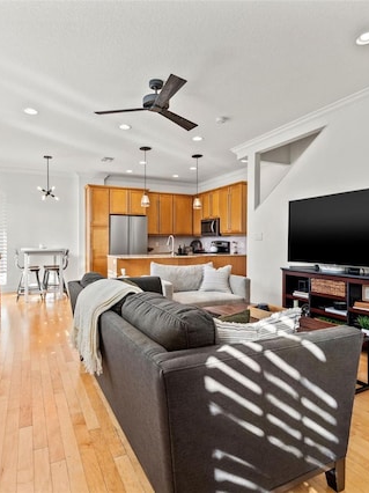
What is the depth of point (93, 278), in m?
2.863
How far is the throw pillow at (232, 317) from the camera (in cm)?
179.0
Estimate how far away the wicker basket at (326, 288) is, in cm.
360.2
